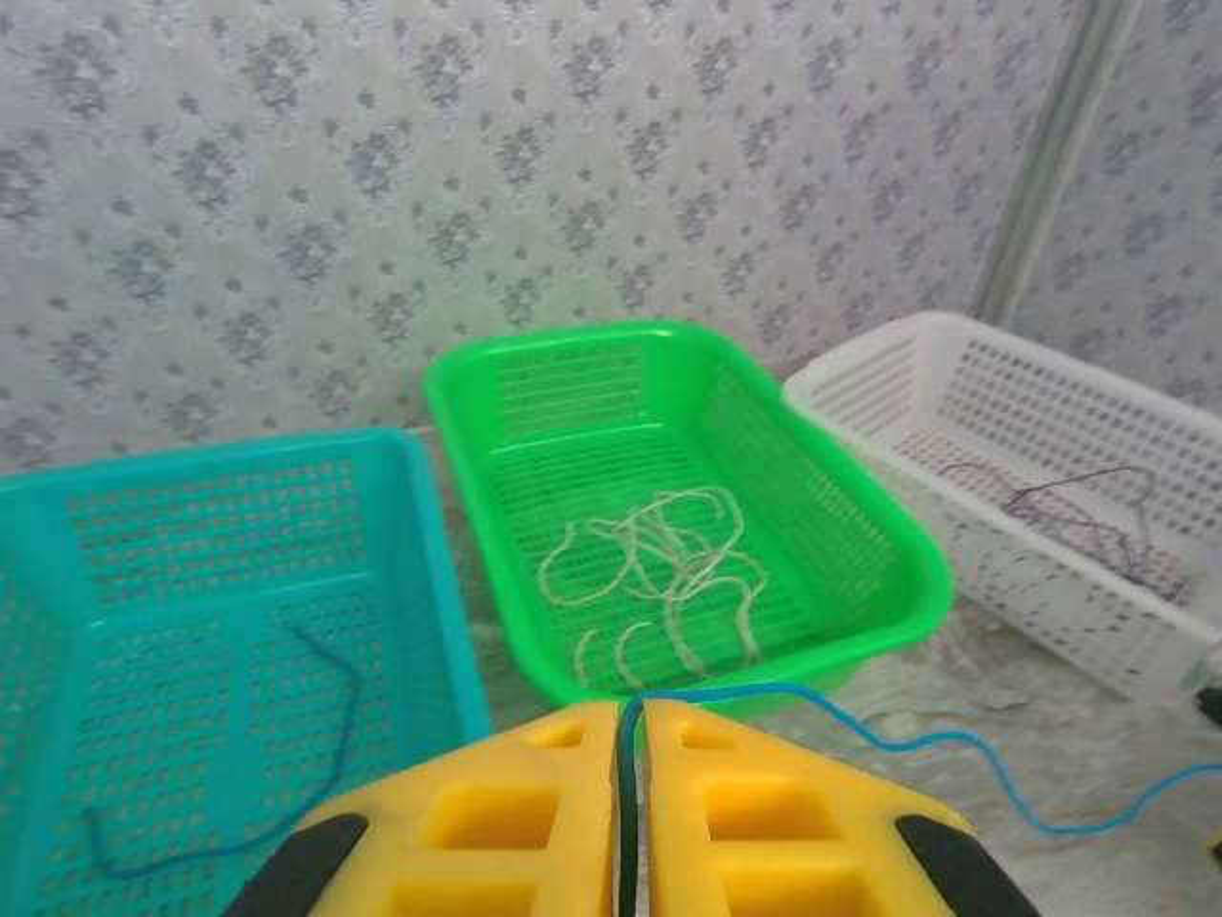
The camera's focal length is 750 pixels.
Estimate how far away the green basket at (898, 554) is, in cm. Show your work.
Physical span ≈ 26.5 cm
Edges: (474, 534), (882, 489)
Apparent span = √((882 - 474)² + (534 - 489)²) = 410 px
Distance = focal length · physical span / apparent span = 750 · 26.5 / 410 = 48.5 cm
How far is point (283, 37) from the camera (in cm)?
49.9
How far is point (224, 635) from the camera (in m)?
0.483
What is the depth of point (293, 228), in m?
0.570
